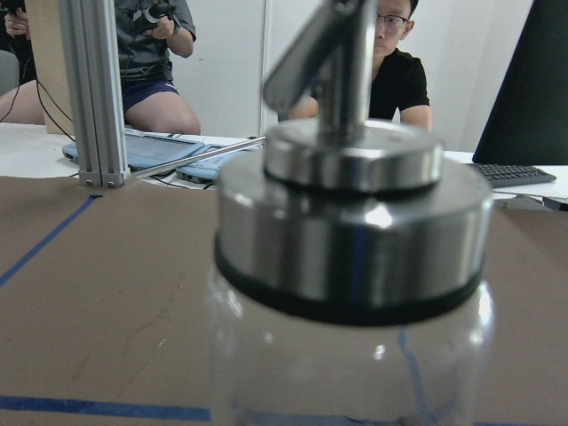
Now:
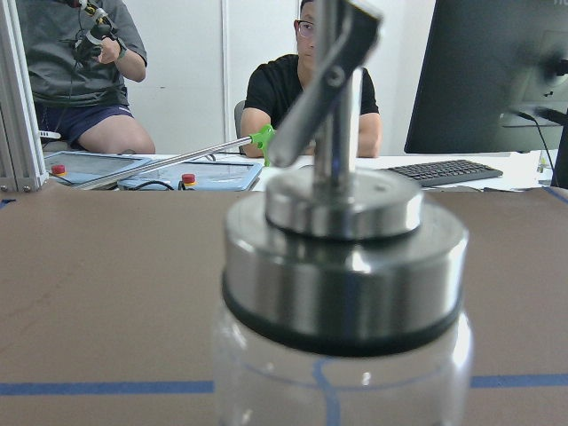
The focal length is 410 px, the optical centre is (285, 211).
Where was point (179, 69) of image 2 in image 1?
[219, 42]
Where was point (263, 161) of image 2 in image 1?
hidden
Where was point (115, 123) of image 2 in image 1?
[162, 100]
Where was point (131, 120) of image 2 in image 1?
[177, 97]
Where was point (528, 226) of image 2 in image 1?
out of view
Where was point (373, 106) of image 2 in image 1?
[424, 98]
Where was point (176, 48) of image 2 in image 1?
[217, 19]
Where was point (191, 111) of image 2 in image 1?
[228, 85]
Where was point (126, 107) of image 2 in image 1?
[171, 83]
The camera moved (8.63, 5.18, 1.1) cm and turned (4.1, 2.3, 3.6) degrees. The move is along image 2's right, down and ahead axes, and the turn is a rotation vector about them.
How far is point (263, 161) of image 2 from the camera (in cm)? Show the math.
Match in image 1: hidden, so can't triangulate
Depth ≈ 119.4 cm
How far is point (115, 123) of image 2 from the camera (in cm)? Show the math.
Match in image 1: (162, 100)
Lens distortion: small
Without the rotation = (162, 100) rotated by (-4.1, -2.3, -3.6) degrees = (140, 138)
Parallax in x = 140 − 115 = 25 px
Pixels from centre = 140 − 285 = -145 px
Depth = (focal length × move right − pixels from centre × move ahead) / parallax = (410 × 8.63 − (-145) × 1.1) / 25 = (3538.3 − (-159.5)) / 25 = 3697.8 / 25 = 147.9 cm
